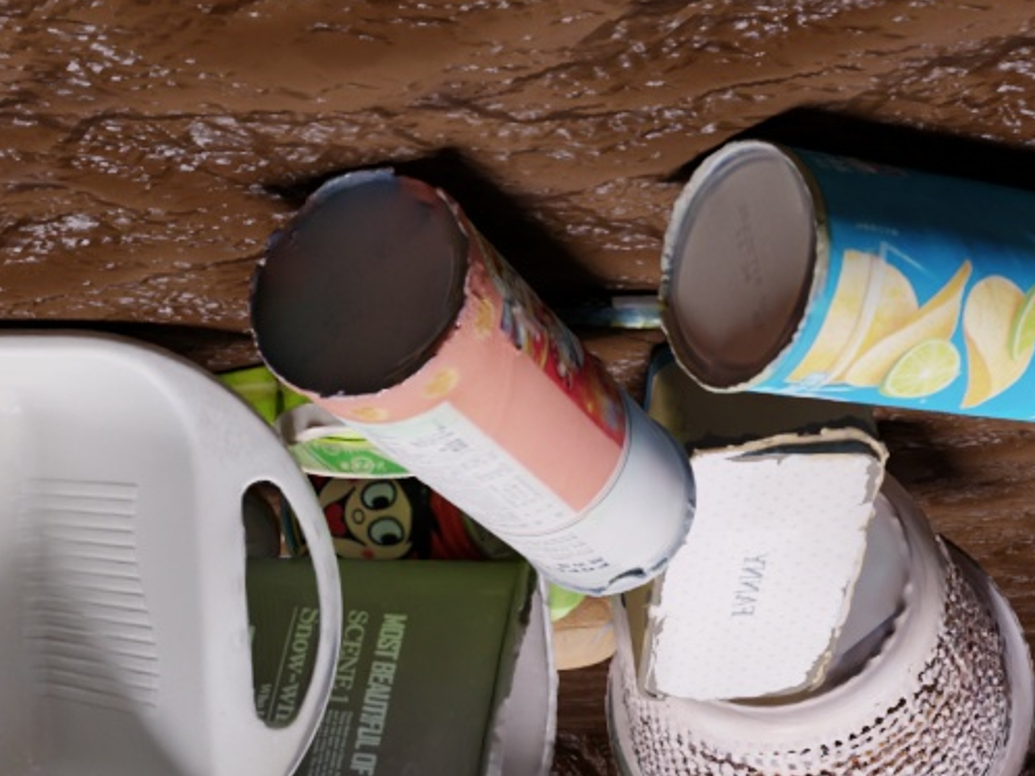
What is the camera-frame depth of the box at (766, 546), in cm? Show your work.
Opposite edges: (660, 349), (662, 696)
Real size across the view ≈ 14.0 cm
Apparent size = √((662 − 660)² + (696 − 349)²) = 347 px
Focal length ≈ 1910 px
Depth = focal length × real size ÷ apparent size = 1910 × 14.0 ÷ 347 = 77.1 cm
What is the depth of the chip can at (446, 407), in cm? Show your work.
Opposite edges: (278, 231), (686, 534)
Real size across the view ≈ 16.3 cm
Apparent size = √((686 − 278)² + (534 − 231)²) = 508 px
Depth = focal length × real size ÷ apparent size = 1910 × 16.3 ÷ 508 = 61.3 cm
